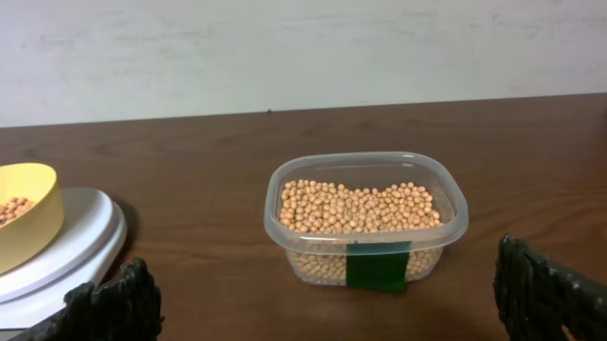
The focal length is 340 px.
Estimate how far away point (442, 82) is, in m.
0.597
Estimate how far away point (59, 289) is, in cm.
27.4
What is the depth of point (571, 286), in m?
0.067
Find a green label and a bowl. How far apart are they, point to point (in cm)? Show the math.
Green label: at (376, 269), depth ~ 26.4 cm
Bowl: at (14, 242), depth ~ 26.0 cm
Offset in the image plane ~ 27.9 cm
Depth offset = 26.4 - 26.0 = 0.4 cm
Distance = sqrt(offset in the image plane**2 + depth offset**2) = sqrt(27.9**2 + 0.4**2) = 27.9 cm
